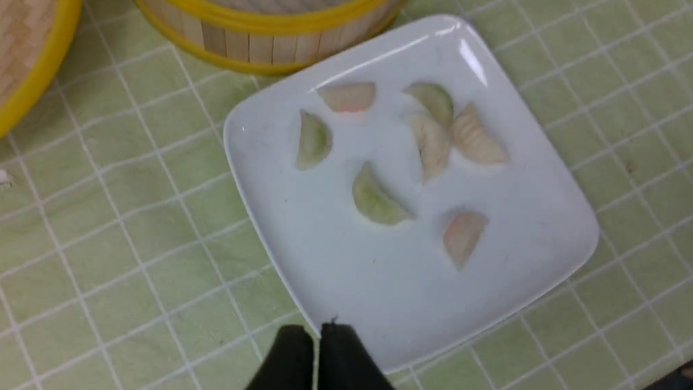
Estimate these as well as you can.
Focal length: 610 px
In camera coordinates, the basket near (248, 23) has a depth of 44.1 cm.
For the plate, the width is 23.9 cm.
